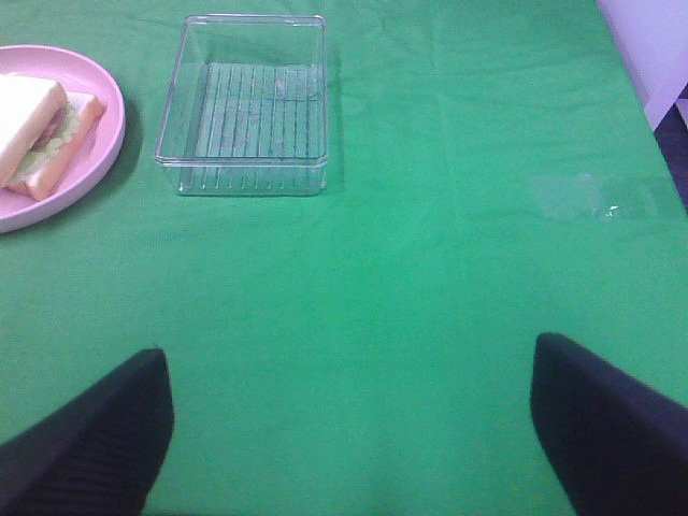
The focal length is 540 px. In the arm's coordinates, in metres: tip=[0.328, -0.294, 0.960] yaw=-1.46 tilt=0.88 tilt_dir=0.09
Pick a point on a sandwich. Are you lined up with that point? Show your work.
Sandwich: pixel (46, 120)
Where the gripper would land if it went straight down: (323, 484)
Offset right in the picture ≈ -0.228 m
Offset up in the picture ≈ 0.269 m
Picture right, in the arm's axes = (cos(yaw), sin(yaw)) = (cos(-1.46), sin(-1.46)) = (0.111, -0.994)
Picture up, in the arm's axes = (-sin(yaw), cos(yaw)) = (0.994, 0.111)
Move = offset right × picture right + offset up × picture up = -0.228 × (0.111, -0.994) + 0.269 × (0.994, 0.111) = (0.242, 0.256) m
New position = tip + move = (0.328, -0.294) + (0.242, 0.256) = (0.570, -0.038) m
Length of the move = √(0.242² + 0.256²) = 0.352 m
Lined up (within 0.02 m)? 0.352 ≥ 0.02, so no
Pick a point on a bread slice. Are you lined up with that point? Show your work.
Bread slice: pixel (44, 166)
Where the gripper would land if it went straight down: (323, 484)
Offset right in the picture ≈ -0.221 m
Offset up in the picture ≈ 0.229 m
Picture right, in the arm's axes = (cos(yaw), sin(yaw)) = (cos(-1.46), sin(-1.46)) = (0.111, -0.994)
Picture up, in the arm's axes = (-sin(yaw), cos(yaw)) = (0.994, 0.111)
Move = offset right × picture right + offset up × picture up = -0.221 × (0.111, -0.994) + 0.229 × (0.994, 0.111) = (0.203, 0.245) m
New position = tip + move = (0.328, -0.294) + (0.203, 0.245) = (0.531, -0.049) m
Length of the move = √(0.203² + 0.245²) = 0.318 m
Lined up (within 0.02 m)? 0.318 ≥ 0.02, so no
